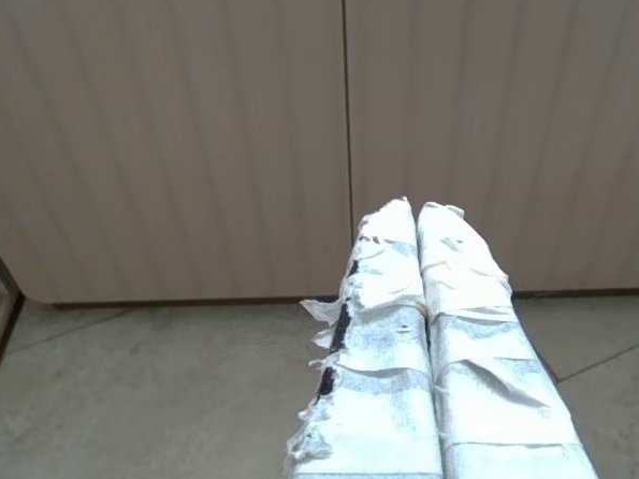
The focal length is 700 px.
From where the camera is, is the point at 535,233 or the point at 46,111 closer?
the point at 46,111

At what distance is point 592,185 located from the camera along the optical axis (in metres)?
0.732

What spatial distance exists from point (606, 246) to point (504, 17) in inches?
13.44

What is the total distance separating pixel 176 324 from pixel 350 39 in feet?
1.578

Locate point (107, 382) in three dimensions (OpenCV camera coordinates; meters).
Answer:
(-0.260, 0.179, 0.873)

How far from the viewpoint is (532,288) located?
87.2 cm

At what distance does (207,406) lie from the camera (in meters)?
0.847

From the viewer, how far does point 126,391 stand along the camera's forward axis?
86.5 centimetres

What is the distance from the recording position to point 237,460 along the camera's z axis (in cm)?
79.3

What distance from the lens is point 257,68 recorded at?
638 mm

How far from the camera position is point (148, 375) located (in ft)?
2.884

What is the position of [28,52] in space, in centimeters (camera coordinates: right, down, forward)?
(-25.3, -16.3, 63.3)

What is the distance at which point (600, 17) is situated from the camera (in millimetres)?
590

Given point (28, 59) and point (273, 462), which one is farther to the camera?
point (273, 462)

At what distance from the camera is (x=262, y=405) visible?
33.30 inches

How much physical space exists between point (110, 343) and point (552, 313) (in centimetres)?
58.0

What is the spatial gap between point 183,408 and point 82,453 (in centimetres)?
12.2

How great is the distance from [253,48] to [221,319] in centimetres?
42.2

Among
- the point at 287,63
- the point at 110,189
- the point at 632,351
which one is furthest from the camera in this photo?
the point at 632,351

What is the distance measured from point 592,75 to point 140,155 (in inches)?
17.37

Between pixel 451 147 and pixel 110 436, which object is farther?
pixel 110 436

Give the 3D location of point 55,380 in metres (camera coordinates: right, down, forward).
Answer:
(-0.326, 0.177, 0.879)

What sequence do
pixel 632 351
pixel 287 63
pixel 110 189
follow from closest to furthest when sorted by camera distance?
pixel 287 63 → pixel 110 189 → pixel 632 351
